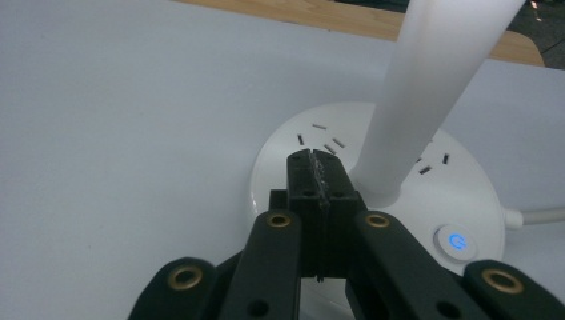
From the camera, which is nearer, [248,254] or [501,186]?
[248,254]

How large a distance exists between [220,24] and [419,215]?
0.786ft

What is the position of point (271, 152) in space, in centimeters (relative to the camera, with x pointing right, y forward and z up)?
(-0.6, 14.8, 0.4)

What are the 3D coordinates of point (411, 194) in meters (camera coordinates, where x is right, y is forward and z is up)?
(0.061, 0.136, -0.016)

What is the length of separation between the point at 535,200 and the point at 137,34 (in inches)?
12.82

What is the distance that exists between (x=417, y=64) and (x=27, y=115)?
9.67 inches

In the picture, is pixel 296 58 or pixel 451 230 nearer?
pixel 451 230

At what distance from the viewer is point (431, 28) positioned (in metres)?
0.070

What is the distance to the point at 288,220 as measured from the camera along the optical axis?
2.83 inches

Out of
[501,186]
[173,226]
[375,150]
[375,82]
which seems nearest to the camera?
[375,150]

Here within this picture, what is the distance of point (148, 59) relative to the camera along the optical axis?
0.782ft

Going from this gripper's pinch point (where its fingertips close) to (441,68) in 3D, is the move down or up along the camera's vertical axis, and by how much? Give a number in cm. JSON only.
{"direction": "up", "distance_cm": 3.0}

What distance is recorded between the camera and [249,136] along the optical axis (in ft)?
0.634

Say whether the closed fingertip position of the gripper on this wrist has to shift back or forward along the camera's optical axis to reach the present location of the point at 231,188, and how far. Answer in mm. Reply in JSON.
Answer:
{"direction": "forward", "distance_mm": 58}

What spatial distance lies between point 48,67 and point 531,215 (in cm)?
33.8

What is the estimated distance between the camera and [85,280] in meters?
0.138

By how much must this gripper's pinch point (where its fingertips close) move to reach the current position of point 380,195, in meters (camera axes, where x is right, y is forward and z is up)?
(0.035, 0.015, -0.009)

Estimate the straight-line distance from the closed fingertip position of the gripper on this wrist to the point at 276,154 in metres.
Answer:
0.038

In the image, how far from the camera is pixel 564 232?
16.2cm

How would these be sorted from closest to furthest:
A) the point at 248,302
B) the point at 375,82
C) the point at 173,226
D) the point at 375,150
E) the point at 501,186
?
the point at 248,302 → the point at 375,150 → the point at 173,226 → the point at 501,186 → the point at 375,82

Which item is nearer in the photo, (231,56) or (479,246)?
(479,246)

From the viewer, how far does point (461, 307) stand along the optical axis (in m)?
0.047

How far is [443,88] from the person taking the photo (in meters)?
0.080

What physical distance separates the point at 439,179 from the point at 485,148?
8.4cm

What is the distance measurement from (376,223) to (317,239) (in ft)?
0.052

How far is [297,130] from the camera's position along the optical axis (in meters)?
0.157

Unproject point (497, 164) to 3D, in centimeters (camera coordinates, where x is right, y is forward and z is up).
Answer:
(14.1, 18.8, -0.3)
